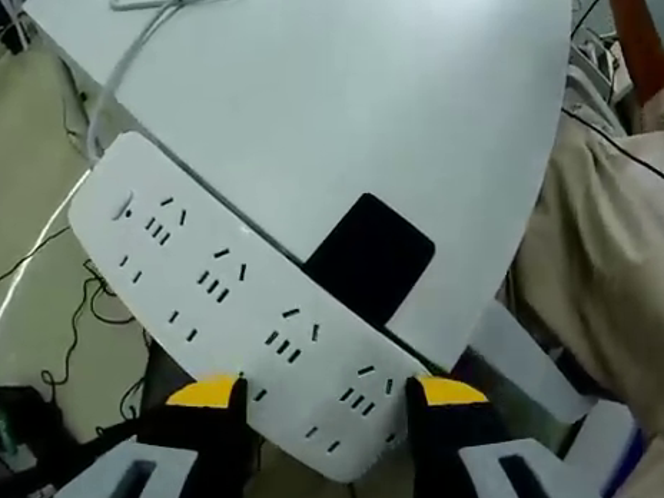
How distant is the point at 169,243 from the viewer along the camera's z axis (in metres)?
0.131

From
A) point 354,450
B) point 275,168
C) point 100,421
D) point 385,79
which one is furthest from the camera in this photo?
point 100,421

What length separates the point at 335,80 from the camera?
18.0 cm

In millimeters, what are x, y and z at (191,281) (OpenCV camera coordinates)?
(-65, 15, 128)

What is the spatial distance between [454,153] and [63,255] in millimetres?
1292

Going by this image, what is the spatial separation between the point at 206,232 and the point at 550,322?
0.349 metres

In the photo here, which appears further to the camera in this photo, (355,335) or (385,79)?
(385,79)

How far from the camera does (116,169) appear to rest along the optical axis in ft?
0.448

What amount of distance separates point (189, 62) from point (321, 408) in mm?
242

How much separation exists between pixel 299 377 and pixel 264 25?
0.254 meters

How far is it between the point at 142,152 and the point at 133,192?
25 mm

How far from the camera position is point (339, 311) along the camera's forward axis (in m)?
0.130

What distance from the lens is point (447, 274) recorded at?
0.155 meters

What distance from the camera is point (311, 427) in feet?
0.389

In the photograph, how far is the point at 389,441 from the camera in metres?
0.118

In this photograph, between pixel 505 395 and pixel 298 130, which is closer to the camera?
pixel 298 130

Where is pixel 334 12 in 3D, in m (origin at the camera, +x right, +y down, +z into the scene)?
(0.004, -0.208, 0.204)

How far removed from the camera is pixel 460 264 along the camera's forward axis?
0.157 meters

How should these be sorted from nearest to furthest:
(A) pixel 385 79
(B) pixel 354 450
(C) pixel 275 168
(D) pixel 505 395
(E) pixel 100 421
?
(B) pixel 354 450 < (C) pixel 275 168 < (A) pixel 385 79 < (D) pixel 505 395 < (E) pixel 100 421

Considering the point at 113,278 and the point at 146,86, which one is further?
the point at 146,86

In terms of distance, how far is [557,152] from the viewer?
0.890 ft

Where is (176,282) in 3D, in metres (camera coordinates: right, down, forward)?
(-0.073, 0.016, 0.128)

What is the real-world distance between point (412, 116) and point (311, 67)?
7.8cm
